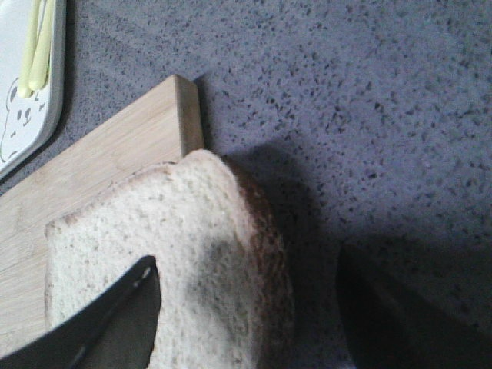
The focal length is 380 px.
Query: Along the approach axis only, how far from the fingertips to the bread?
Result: 31mm
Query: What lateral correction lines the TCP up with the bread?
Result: left 22mm
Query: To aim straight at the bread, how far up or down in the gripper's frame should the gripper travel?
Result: up 7mm
